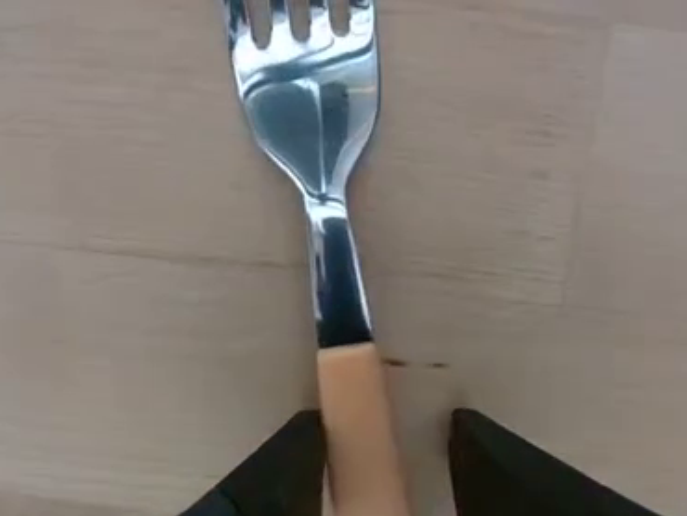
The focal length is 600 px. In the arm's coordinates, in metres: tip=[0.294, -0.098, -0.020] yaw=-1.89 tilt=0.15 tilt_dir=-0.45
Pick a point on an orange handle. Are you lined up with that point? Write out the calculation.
Orange handle: at (364, 494)
Going straight down, the gripper lands at: (378, 437)
Offset right in the picture ≈ -0.004 m
Offset up in the picture ≈ -0.003 m
Picture right, in the arm's axes = (cos(yaw), sin(yaw)) = (cos(-1.89), sin(-1.89)) = (-0.314, -0.949)
Picture up, in the arm's axes = (-sin(yaw), cos(yaw)) = (0.949, -0.314)
Move = offset right × picture right + offset up × picture up = -0.004 × (-0.314, -0.949) + (-0.003) × (0.949, -0.314) = (-0.002, 0.005) m
Goal = tip + move = (0.294, -0.098) + (-0.002, 0.005) = (0.292, -0.093) m
Distance to move = √((-0.002)² + 0.005²) = 0.005 m
Lined up (within 0.02 m)? 0.005 < 0.02, so yes
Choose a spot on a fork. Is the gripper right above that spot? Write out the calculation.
Fork: at (322, 197)
Going straight down, the gripper lands at: (378, 437)
Offset right in the picture ≈ -0.010 m
Offset up in the picture ≈ 0.042 m
Picture right, in the arm's axes = (cos(yaw), sin(yaw)) = (cos(-1.89), sin(-1.89)) = (-0.314, -0.949)
Picture up, in the arm's axes = (-sin(yaw), cos(yaw)) = (0.949, -0.314)
Move = offset right × picture right + offset up × picture up = -0.010 × (-0.314, -0.949) + 0.042 × (0.949, -0.314) = (0.043, -0.004) m
Goal = tip + move = (0.294, -0.098) + (0.043, -0.004) = (0.337, -0.102) m
Distance to move = √(0.043² + (-0.004)²) = 0.043 m
Lined up (within 0.02 m)? 0.043 ≥ 0.02, so no
